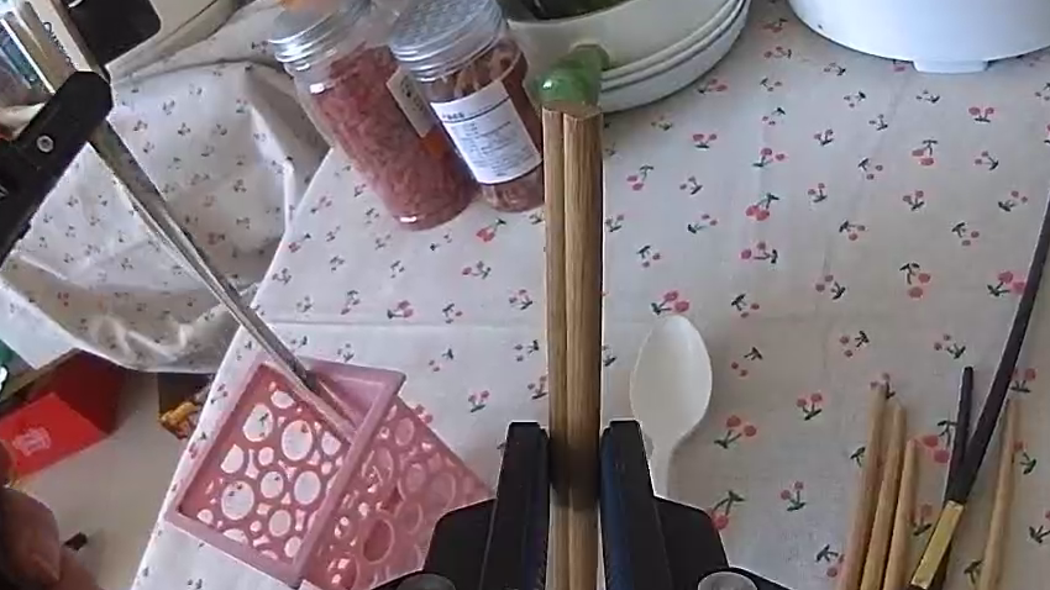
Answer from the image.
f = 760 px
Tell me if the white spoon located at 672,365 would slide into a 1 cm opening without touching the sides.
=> No
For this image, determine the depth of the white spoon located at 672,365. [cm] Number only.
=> 30.5
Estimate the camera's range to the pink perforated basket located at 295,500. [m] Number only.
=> 0.275
